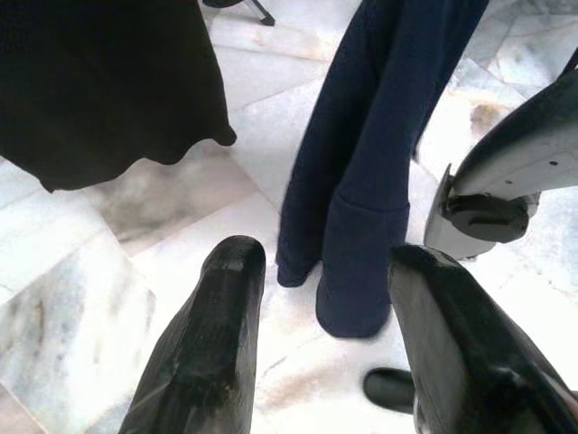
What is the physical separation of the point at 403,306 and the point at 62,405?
84.9cm

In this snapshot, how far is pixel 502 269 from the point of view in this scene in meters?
0.763

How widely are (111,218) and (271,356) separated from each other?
473 mm

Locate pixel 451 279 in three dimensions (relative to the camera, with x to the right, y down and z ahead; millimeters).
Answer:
(32, 13, 74)

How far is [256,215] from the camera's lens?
0.820 m

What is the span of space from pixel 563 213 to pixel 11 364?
1.197 meters

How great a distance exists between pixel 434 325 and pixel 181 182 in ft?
2.756

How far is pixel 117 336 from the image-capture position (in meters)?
0.745

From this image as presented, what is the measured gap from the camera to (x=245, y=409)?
0.065 m

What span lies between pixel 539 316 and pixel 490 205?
0.532 m

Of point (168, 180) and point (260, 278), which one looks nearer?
point (260, 278)

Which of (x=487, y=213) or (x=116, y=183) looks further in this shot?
(x=116, y=183)

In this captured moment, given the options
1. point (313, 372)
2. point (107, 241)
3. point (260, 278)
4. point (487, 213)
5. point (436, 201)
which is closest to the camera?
point (260, 278)

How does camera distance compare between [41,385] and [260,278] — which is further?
[41,385]

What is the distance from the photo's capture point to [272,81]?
0.938m

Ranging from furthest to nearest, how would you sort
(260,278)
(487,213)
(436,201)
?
(436,201), (487,213), (260,278)

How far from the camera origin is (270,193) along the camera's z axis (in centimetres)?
83.7

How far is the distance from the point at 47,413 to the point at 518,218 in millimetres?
862

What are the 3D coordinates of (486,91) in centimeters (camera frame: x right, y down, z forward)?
(49.9, -32.7, 94.8)

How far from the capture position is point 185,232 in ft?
2.665

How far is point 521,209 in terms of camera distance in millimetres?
345

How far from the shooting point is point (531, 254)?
77.1cm

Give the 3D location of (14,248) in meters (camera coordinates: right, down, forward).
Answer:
(-0.626, 0.068, 0.818)
